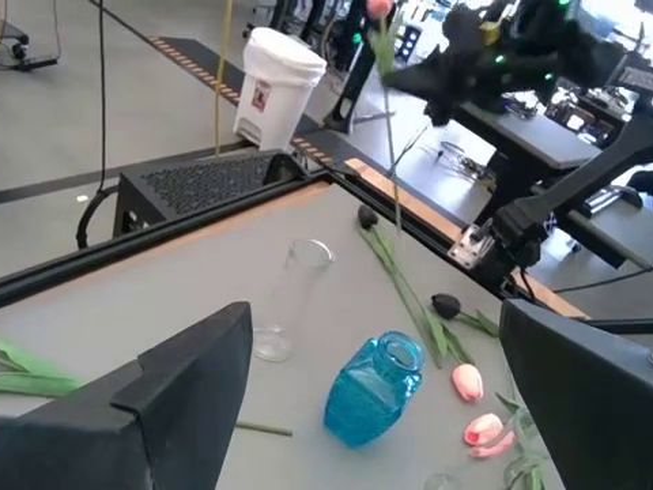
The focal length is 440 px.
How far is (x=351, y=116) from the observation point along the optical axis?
3500mm

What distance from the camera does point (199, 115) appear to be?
2.75 meters

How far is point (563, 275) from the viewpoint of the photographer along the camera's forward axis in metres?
2.73

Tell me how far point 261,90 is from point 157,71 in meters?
0.98

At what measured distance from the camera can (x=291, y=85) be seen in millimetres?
2457

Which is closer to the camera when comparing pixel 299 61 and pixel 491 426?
pixel 491 426

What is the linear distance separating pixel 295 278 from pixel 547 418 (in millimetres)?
361

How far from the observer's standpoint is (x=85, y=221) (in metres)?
1.39

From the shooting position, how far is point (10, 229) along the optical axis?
1.54 metres

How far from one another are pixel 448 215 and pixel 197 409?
3.04 metres

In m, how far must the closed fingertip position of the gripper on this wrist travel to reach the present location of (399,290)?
0.59

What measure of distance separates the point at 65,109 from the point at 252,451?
2.38m

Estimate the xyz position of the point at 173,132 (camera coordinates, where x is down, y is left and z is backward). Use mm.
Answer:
(-626, 854, -2472)

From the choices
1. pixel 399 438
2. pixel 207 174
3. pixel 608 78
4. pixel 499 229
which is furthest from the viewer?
pixel 207 174

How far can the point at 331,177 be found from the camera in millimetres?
871

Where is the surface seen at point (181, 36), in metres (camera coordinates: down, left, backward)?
(-1.739, 1.207, -3.685)

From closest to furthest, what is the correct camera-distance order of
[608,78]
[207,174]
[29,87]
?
[608,78] < [207,174] < [29,87]

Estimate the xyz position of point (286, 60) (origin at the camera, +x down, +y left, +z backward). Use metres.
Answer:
(-0.987, 0.215, -2.369)

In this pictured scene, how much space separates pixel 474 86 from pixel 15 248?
1563 mm

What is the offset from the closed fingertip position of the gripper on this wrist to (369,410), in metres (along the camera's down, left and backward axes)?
(0.129, -0.027, -0.286)

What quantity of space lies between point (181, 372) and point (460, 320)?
2.174ft

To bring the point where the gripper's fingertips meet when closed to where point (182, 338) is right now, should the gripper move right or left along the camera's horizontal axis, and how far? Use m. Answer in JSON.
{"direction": "left", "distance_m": 0.039}

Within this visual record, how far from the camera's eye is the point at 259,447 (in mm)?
410

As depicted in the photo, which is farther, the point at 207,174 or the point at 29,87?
the point at 29,87

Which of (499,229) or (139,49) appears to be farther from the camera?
(139,49)

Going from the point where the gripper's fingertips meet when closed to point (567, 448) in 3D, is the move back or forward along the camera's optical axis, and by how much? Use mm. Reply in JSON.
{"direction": "back", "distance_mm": 31}

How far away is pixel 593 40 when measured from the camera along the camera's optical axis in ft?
1.63
